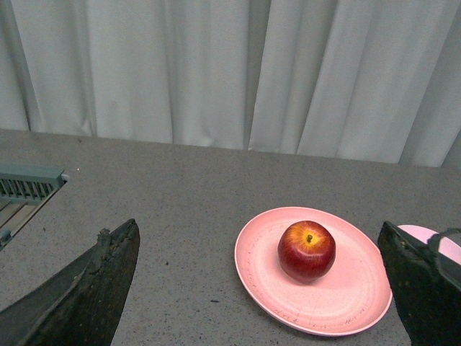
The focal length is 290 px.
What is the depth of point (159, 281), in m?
0.404
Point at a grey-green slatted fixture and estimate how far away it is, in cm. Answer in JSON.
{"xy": [27, 185], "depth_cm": 61.0}
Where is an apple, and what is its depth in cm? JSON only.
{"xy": [306, 249], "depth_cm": 37.9}
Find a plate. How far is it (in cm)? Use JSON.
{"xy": [344, 302], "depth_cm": 39.0}
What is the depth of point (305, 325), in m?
0.357
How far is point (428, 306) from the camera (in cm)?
7.6
